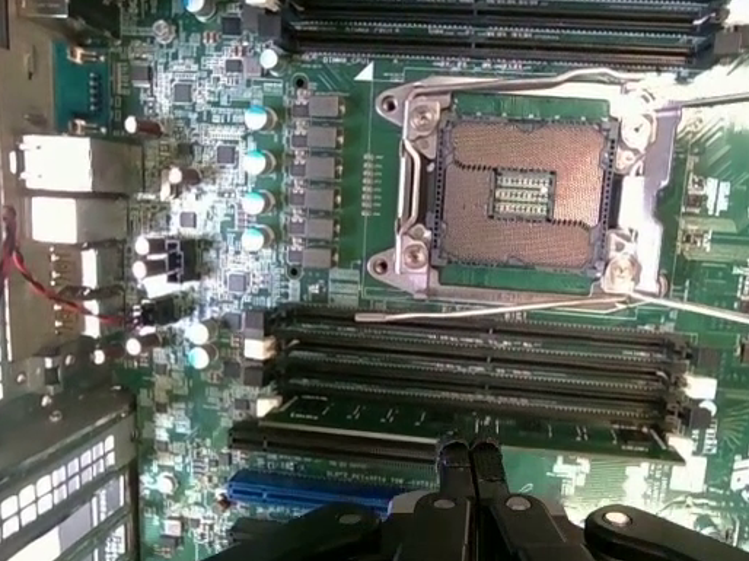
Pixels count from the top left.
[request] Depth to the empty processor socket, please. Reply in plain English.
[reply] About 8 in from the camera.
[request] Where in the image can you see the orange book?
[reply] I don't see an orange book.
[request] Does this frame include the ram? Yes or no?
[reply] yes
